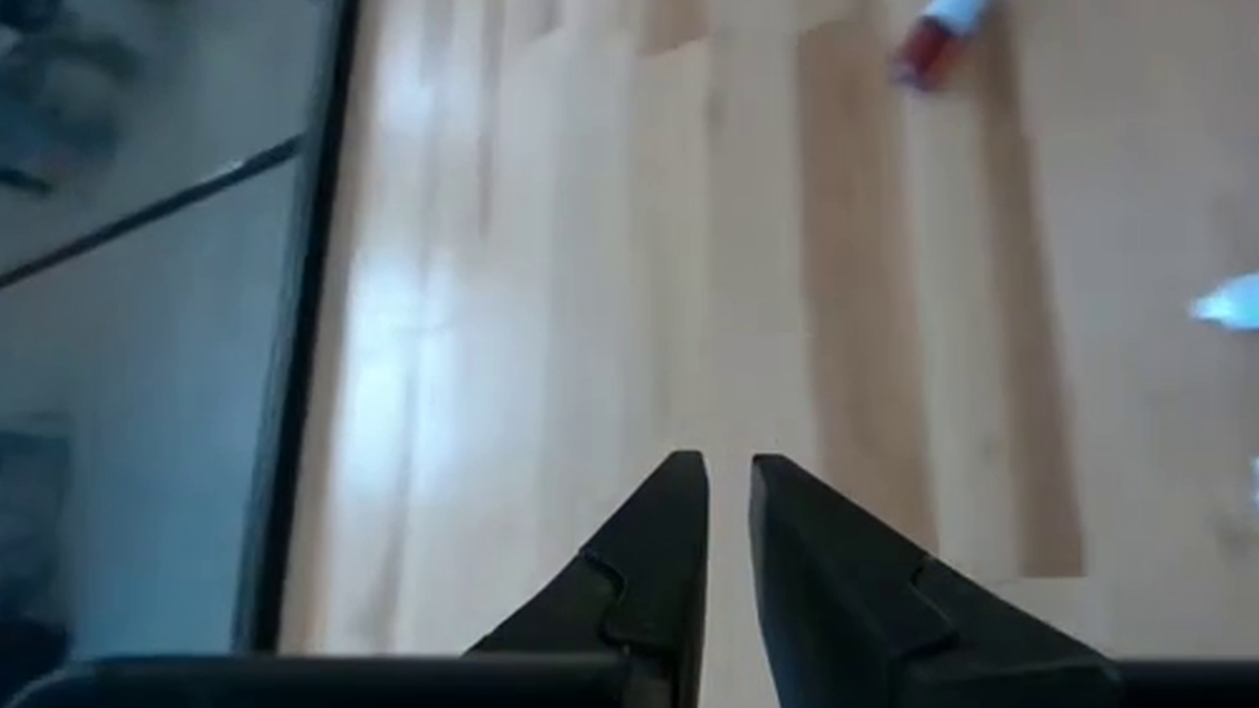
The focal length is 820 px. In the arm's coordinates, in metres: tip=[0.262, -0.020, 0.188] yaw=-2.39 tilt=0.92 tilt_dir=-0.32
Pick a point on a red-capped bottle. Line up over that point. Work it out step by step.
Red-capped bottle: pixel (950, 18)
Spot straight below the gripper: (1013, 622)
Gap right in the image ≈ 0.020 m (measured in the arm's xy plane; from this camera angle, the point appears left of the landing spot)
Gap up in the image ≈ 0.206 m
Image right, in the arm's axes = (cos(yaw), sin(yaw)) = (cos(-2.39), sin(-2.39)) = (-0.731, -0.683)
Image up, in the arm's axes = (-sin(yaw), cos(yaw)) = (0.683, -0.731)
Move = gap right * image right + gap up * image up = 0.020 * (-0.731, -0.683) + 0.206 * (0.683, -0.731) = (0.126, -0.164) m
New position = tip + move = (0.262, -0.020) + (0.126, -0.164) = (0.388, -0.184) m
Length of the move = sqrt(0.126^2 + (-0.164)^2) = 0.207 m
Lined up already (within 0.02 m)? 0.207 >= 0.02, so no
